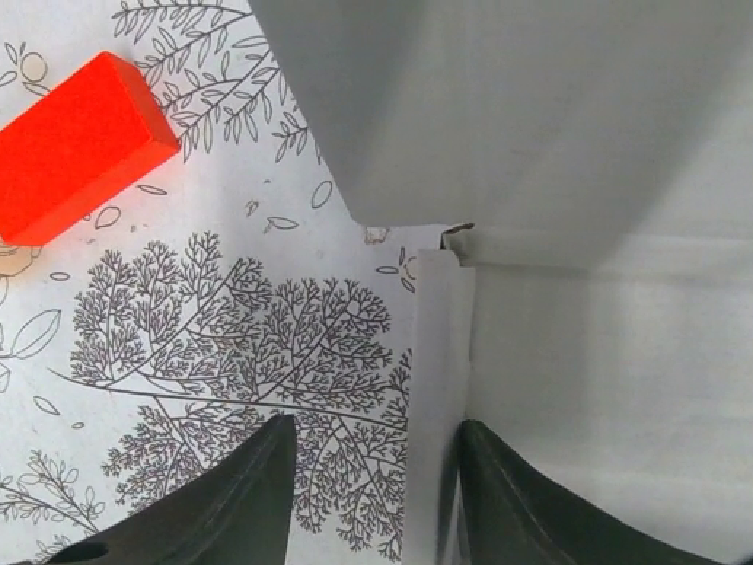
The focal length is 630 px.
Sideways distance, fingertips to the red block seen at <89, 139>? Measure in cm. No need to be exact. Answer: 7 cm to the left
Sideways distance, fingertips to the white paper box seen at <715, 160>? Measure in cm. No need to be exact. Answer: 7 cm to the right
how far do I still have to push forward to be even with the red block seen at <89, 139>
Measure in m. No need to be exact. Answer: 0.05 m
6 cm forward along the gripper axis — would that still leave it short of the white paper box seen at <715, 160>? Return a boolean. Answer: False
